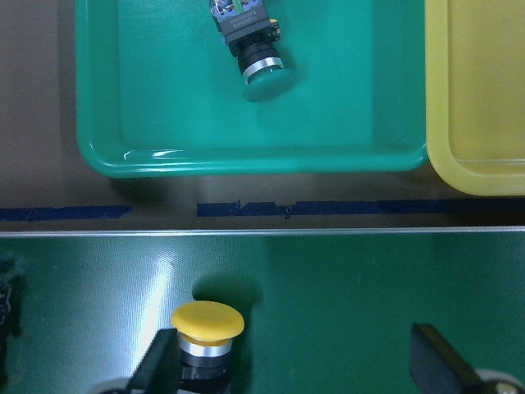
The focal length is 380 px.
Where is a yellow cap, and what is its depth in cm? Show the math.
Pixel: (203, 320)
Edges: (171, 321), (244, 321)
Size in pixels = 244 − 171 = 73 px
True size ≈ 3.9 cm
Distance = focal length × true size ÷ size in pixels = 380 × 3.9 ÷ 73 = 20.3 cm
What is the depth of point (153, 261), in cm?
21.9
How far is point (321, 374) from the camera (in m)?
0.214
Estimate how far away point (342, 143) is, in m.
0.277
